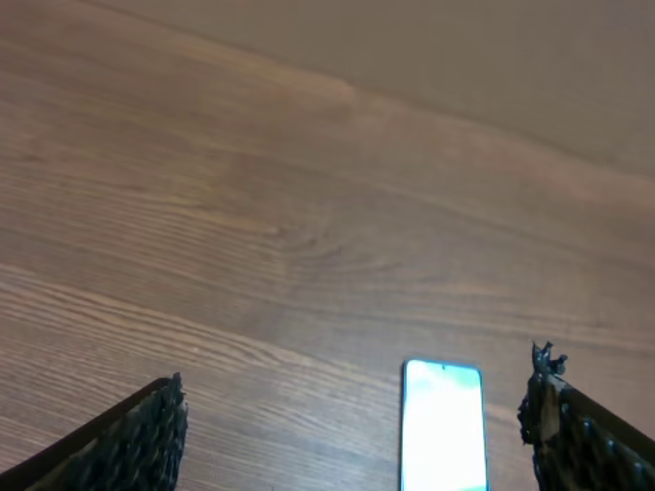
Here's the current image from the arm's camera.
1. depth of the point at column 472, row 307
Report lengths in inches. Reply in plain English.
The range from the camera to the point at column 472, row 307 is 18.0 inches.
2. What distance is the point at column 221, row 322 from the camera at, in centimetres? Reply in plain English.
The point at column 221, row 322 appears at a camera distance of 41.1 centimetres.
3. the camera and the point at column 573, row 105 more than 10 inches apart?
yes
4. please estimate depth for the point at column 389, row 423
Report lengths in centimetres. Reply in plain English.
Measured from the camera, the point at column 389, row 423 is 38.7 centimetres away.
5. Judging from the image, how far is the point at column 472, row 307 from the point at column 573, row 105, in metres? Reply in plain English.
From the point at column 472, row 307 to the point at column 573, row 105 it is 0.309 metres.
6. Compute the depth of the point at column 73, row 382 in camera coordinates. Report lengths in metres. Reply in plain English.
The estimated depth of the point at column 73, row 382 from the camera is 0.368 metres.
